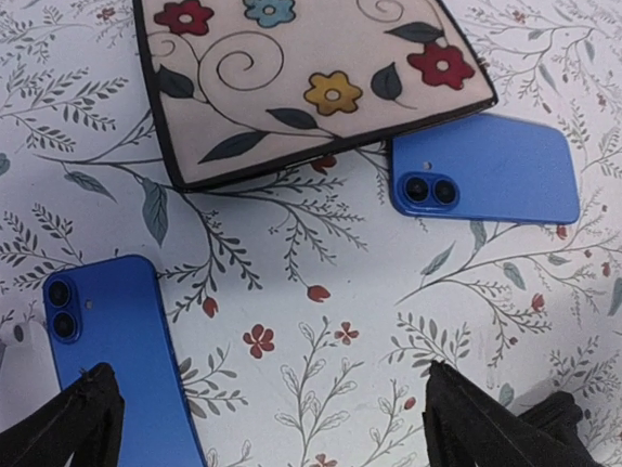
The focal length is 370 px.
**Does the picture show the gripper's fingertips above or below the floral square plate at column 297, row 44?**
Below

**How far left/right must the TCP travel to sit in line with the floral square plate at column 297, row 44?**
Right 15 mm

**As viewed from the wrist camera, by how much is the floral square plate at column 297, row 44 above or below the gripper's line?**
Up 82 mm

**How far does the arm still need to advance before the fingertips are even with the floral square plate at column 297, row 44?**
180 mm

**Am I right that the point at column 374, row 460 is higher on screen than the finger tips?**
No

